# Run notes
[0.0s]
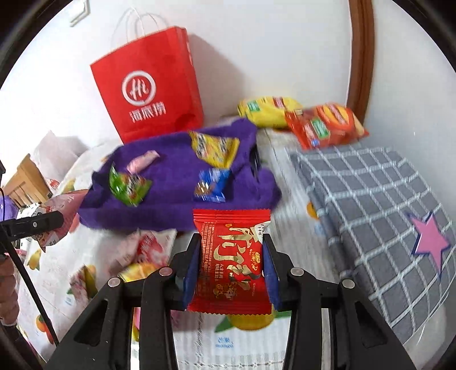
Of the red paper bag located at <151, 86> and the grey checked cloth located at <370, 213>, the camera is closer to the grey checked cloth.
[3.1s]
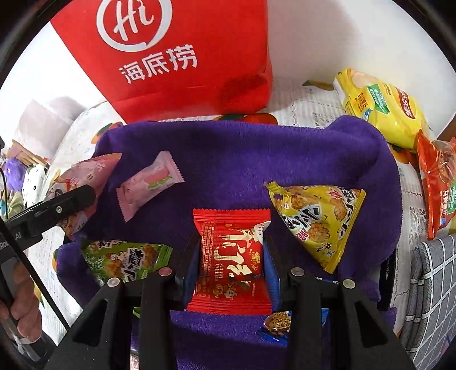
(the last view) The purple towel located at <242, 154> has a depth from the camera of 6 inches.
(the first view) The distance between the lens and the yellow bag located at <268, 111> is 15 inches.
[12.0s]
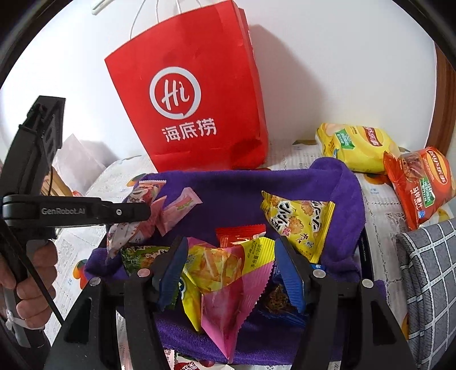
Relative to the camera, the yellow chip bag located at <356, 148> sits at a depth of 9 inches.
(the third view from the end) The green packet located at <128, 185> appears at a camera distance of 10 inches.
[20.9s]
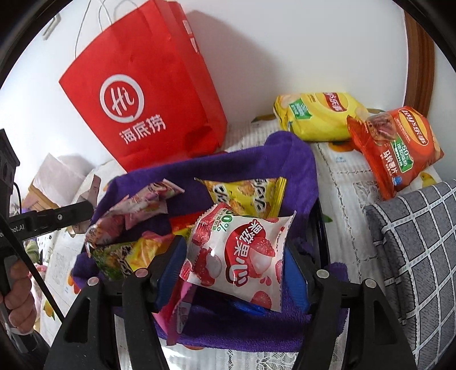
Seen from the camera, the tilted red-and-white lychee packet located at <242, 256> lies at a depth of 4 inches.
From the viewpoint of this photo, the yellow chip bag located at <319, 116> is 9 inches away.
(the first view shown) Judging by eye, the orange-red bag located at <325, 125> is 12 inches from the camera.
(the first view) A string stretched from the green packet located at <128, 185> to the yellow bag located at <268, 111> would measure 13 inches.
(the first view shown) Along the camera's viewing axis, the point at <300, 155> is 10 inches out.
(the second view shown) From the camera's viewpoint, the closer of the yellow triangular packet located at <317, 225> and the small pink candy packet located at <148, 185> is the yellow triangular packet.
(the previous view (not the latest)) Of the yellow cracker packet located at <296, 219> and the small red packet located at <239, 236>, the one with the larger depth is the small red packet.
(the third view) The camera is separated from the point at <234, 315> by 4 inches.
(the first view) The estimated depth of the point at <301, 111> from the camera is 12 inches.
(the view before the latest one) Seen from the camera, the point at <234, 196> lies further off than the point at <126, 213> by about 4 inches.
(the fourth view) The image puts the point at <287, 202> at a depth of 7 inches.
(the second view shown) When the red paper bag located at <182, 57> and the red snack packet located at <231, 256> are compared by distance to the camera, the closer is the red snack packet.
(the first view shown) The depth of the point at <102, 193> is 11 inches.
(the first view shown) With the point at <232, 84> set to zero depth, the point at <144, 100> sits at -4 inches.
